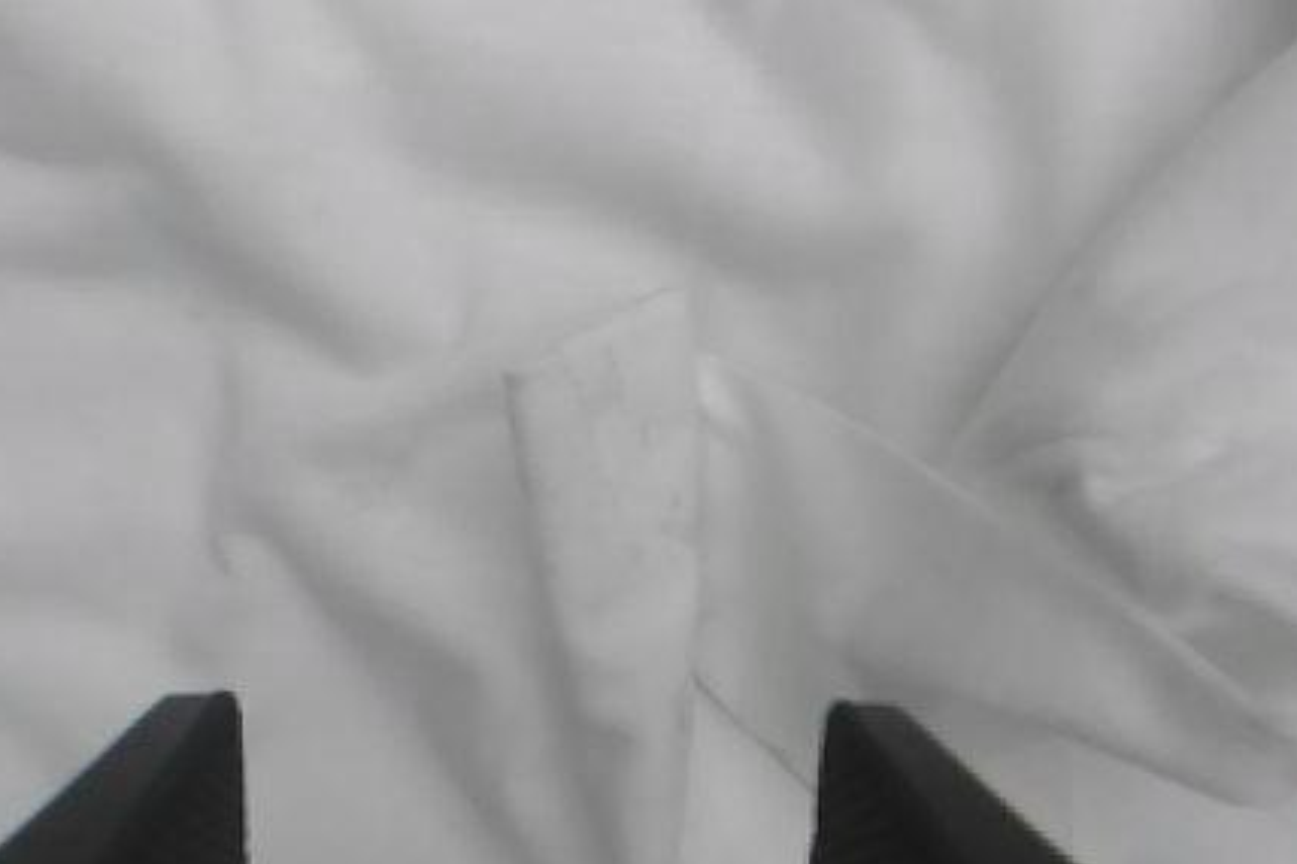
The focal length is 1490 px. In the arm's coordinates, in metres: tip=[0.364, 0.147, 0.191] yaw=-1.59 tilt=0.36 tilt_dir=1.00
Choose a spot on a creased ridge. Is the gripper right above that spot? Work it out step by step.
Creased ridge: at (607, 453)
Spot straight below the gripper: (727, 529)
Gap right in the picture ~ -0.017 m
Gap up in the picture ~ 0.010 m
Picture right, in the arm's axes = (cos(yaw), sin(yaw)) = (cos(-1.59), sin(-1.59)) = (-0.019, -1.000)
Picture up, in the arm's axes = (-sin(yaw), cos(yaw)) = (1.000, -0.019)
Move = gap right * picture right + gap up * picture up = -0.017 * (-0.019, -1.000) + 0.010 * (1.000, -0.019) = (0.010, 0.017) m
Goal = tip + move = (0.364, 0.147) + (0.010, 0.017) = (0.374, 0.164) m
Distance to move = sqrt(0.010**2 + 0.017**2) = 0.01972 m
Lined up (within 0.02 m)? 0.01972 < 0.02, so yes
